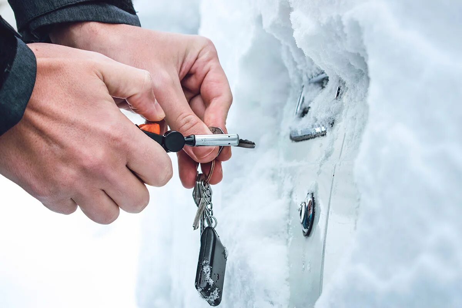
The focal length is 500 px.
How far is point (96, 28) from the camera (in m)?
0.424
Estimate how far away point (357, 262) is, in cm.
27.6
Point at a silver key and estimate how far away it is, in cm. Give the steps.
Location: (199, 213)
Endpoints: (194, 229), (203, 198)
Size in the image = sqrt((203 - 194)^2 + (229 - 198)^2) = 32 px
True size ≈ 2.4 cm
Depth = focal length * true size / size in the image = 500 * 2.4 / 32 = 37.5 cm
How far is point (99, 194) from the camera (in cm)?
34.7
